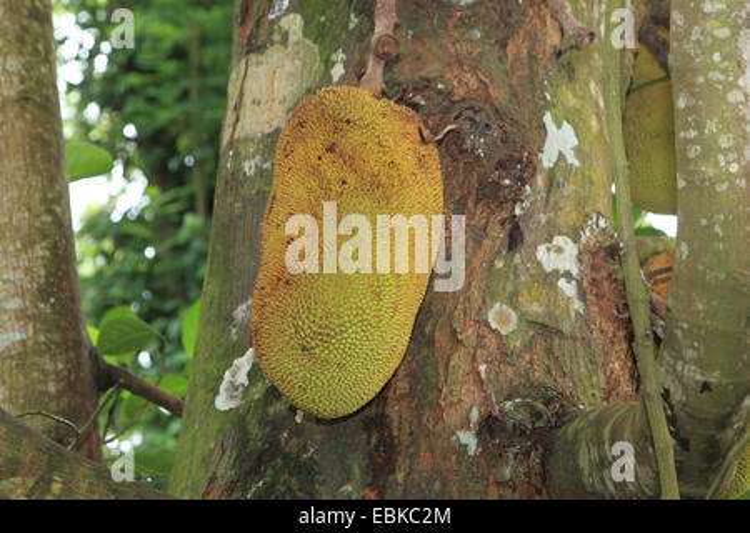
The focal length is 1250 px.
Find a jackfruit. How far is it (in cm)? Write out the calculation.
Location: (342, 307)
Edges: (319, 417), (362, 90)
Apparent span = sqrt((362 - 319)^2 + (417 - 90)^2) = 330 px
True span ≈ 38.7 cm
Distance = focal length * true span / apparent span = 1250 * 38.7 / 330 = 146.6 cm
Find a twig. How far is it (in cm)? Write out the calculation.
Location: (140, 388)
Edges: (102, 367), (180, 408)
Apparent span = sqrt((180 - 102)^2 + (408 - 367)^2) = 88 px
True span ≈ 13.8 cm
Distance = focal length * true span / apparent span = 1250 * 13.8 / 88 = 196.0 cm
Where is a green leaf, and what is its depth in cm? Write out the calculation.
Location: (124, 335)
Edges: (99, 338), (157, 332)
Apparent span = sqrt((157 - 99)^2 + (338 - 332)^2) = 58 px
True span ≈ 10.0 cm
Distance = focal length * true span / apparent span = 1250 * 10.0 / 58 = 215.5 cm
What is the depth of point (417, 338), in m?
1.486
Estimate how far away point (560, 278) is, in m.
1.538
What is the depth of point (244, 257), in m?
1.604
